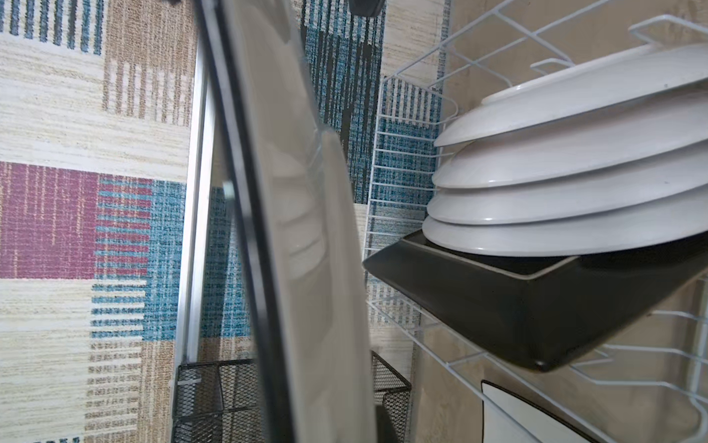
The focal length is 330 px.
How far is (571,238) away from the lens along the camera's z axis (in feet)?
0.59

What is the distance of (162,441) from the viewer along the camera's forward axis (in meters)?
0.48

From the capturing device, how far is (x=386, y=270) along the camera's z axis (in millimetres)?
261

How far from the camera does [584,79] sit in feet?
0.63

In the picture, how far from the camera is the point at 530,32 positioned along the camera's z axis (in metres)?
0.42

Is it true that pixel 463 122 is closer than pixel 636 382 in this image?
Yes

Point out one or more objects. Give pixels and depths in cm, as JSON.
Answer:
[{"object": "black square plate", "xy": [536, 316], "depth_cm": 15.3}]

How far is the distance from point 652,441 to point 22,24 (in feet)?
2.50

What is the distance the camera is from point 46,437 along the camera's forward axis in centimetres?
42.6

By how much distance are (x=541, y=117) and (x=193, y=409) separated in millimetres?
516

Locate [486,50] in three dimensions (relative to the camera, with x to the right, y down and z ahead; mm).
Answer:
(190, -230, 495)

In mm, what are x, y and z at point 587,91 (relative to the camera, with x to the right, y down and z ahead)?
(125, -65, 184)

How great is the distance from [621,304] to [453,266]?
0.279 feet

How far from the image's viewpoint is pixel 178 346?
1.466ft

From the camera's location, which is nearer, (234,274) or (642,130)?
(642,130)

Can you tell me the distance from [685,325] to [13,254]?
27.29 inches

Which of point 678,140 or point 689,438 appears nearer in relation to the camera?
point 678,140

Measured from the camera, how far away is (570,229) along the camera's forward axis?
0.18 meters
